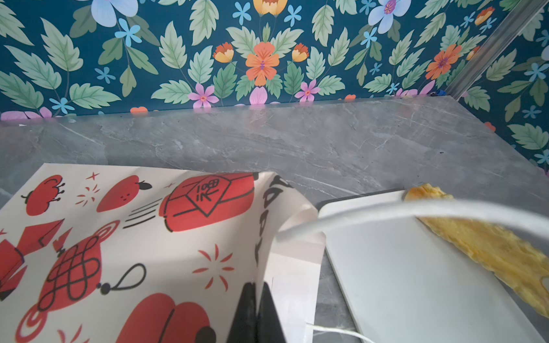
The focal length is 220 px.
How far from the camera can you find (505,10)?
548mm

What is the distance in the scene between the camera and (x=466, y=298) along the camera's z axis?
12.12 inches

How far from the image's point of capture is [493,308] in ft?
1.008

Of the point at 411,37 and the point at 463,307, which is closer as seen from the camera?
the point at 463,307

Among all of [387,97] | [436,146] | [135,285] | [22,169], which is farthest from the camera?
[387,97]

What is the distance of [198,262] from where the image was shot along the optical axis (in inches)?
5.62

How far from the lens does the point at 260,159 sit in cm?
38.9

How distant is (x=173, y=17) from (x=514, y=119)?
0.809 m

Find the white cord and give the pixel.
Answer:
(431,210)

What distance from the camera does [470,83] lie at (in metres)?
0.659

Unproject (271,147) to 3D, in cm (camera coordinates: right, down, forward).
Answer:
(-0.9, -4.1, 41.0)

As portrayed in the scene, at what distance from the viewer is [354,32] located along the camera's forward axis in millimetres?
465

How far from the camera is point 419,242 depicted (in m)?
0.345

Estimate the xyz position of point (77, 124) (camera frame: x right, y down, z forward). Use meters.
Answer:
(-0.351, -0.078, 0.360)

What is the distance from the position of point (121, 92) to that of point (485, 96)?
896 mm

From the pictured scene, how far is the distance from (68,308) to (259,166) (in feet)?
0.920

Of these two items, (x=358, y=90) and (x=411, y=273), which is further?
(x=358, y=90)

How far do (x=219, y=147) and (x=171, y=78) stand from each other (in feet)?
0.525
